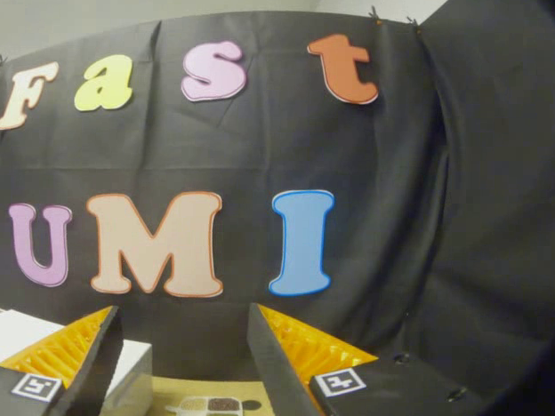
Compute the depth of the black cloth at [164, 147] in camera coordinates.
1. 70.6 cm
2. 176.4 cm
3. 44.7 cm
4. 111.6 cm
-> 1
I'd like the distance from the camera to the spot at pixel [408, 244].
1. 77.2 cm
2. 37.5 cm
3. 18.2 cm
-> 1
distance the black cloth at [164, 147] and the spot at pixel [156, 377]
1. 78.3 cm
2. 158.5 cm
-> 1
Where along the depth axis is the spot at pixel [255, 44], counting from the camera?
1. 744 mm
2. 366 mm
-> 1
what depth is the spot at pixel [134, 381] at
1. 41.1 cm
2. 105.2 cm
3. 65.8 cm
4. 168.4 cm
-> 1
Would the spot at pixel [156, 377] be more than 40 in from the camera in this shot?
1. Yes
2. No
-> 2
